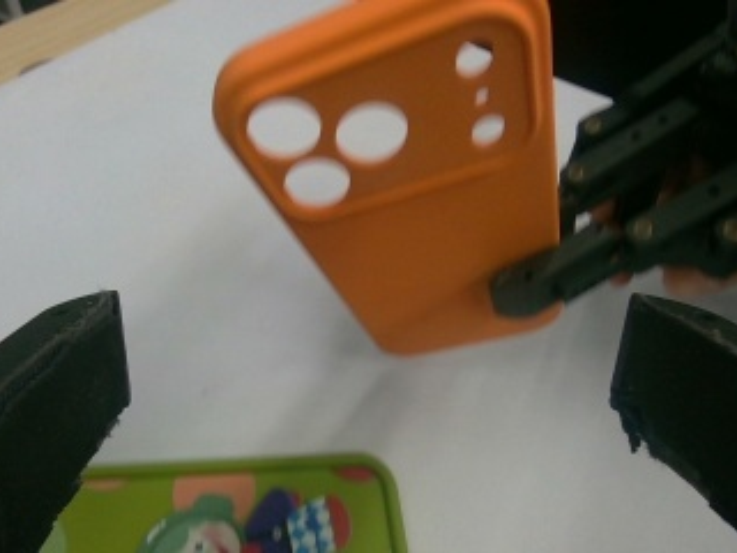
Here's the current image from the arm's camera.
The camera sees the point at (464, 316) at a depth of 18.8 centimetres.
The camera sees the point at (586, 178) at a depth of 18.1 centimetres.
The camera sees the point at (318, 302) at a depth of 25.7 centimetres.
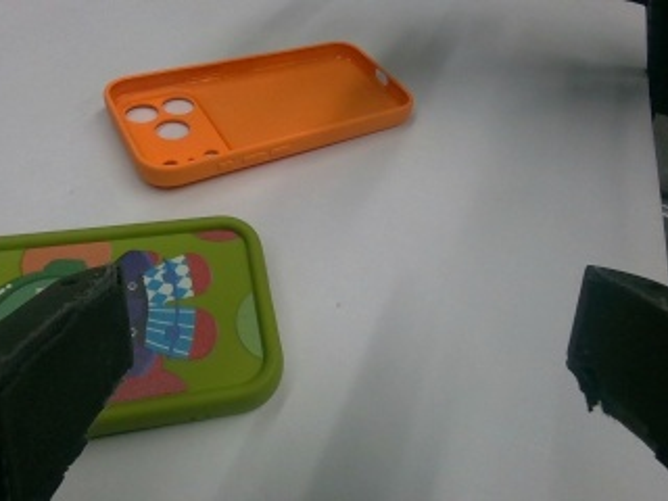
The camera sees the point at (142, 280) at a depth of 15.7 centimetres.
The camera sees the point at (261, 366) at a depth of 14.5 centimetres.
The camera sees the point at (211, 72) at a depth of 25.0 centimetres.
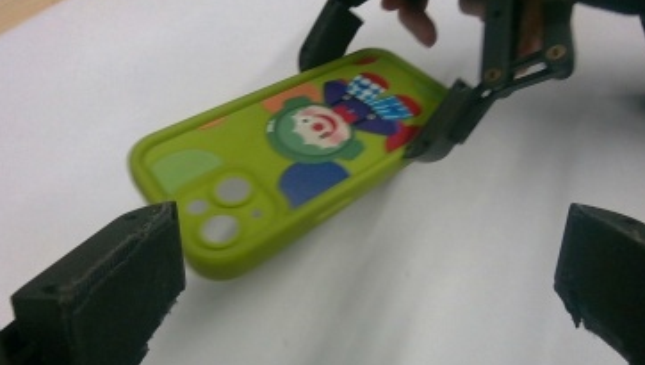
The camera sees the point at (328, 24) at a depth of 19.8 centimetres.
The camera sees the point at (613, 27) at a depth of 35.4 centimetres.
The camera sees the point at (442, 16) at a depth of 35.5 centimetres.
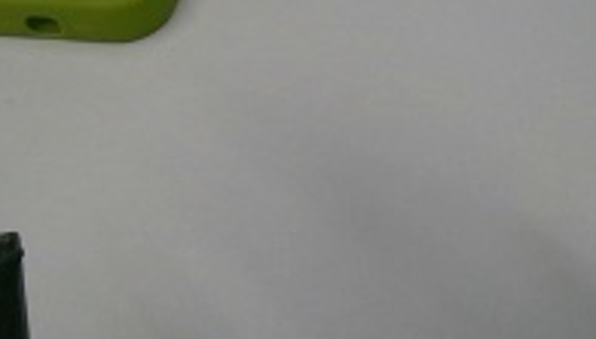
The camera sees the point at (93, 203) at a depth of 17.4 centimetres.
The camera sees the point at (466, 123) at a depth of 18.0 centimetres.
The camera sees the point at (401, 224) at a depth of 16.2 centimetres.
